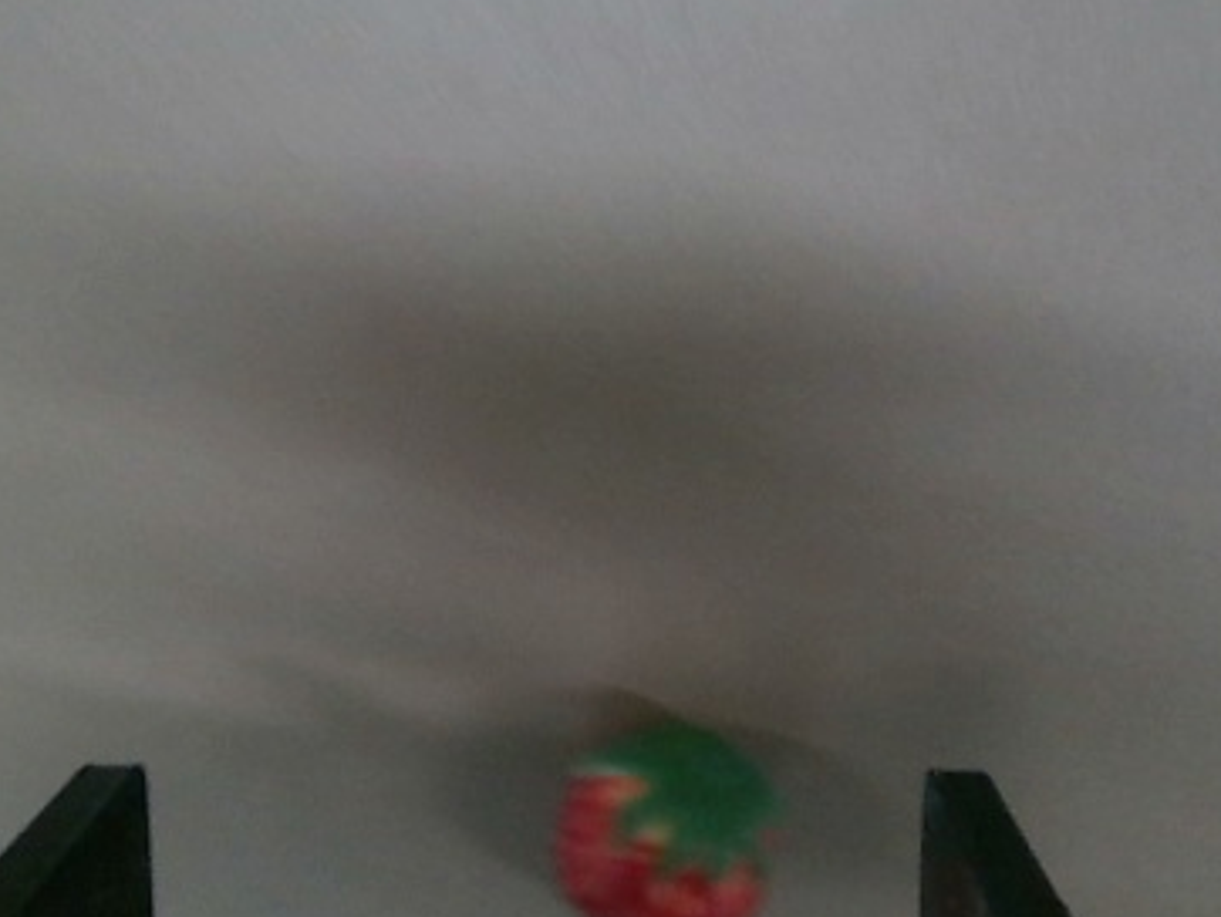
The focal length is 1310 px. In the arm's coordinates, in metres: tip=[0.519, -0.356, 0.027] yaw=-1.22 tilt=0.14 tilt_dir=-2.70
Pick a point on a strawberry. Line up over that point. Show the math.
Strawberry: at (666, 814)
Spot straight below the gripper: (549, 672)
Gap right in the image ≈ 0.016 m
Gap up in the image ≈ -0.012 m
Image right, in the arm's axes = (cos(yaw), sin(yaw)) = (cos(-1.22), sin(-1.22)) = (0.344, -0.939)
Image up, in the arm's axes = (-sin(yaw), cos(yaw)) = (0.939, 0.344)
Move = gap right × image right + gap up × image up = 0.016 × (0.344, -0.939) + (-0.012) × (0.939, 0.344) = (-0.006, -0.019) m
Goal = tip + move = (0.519, -0.356) + (-0.006, -0.019) = (0.513, -0.375) m
Length of the move = √((-0.006)² + (-0.019)²) = 0.01992 m
Lined up to begin with (within 0.02 m)? 0.01992 < 0.02, so yes
